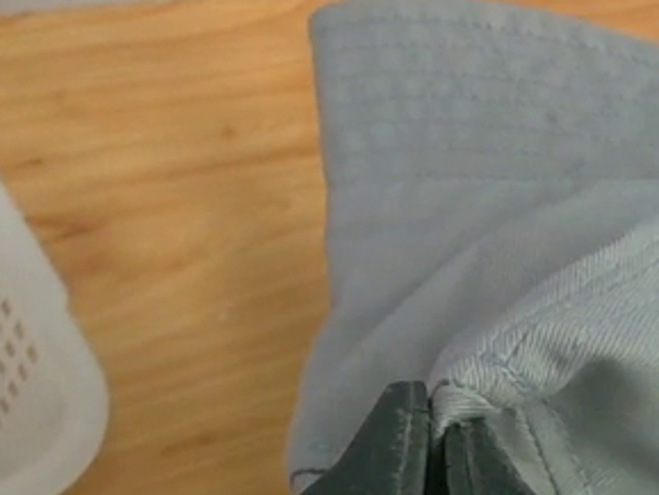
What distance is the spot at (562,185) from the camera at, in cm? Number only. 16.8
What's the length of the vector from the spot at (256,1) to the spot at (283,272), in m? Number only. 0.186
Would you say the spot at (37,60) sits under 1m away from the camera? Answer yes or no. yes
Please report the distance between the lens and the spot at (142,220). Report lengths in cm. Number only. 52.2
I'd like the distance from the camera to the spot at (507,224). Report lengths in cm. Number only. 16.2
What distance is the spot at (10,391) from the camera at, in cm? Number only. 39.6
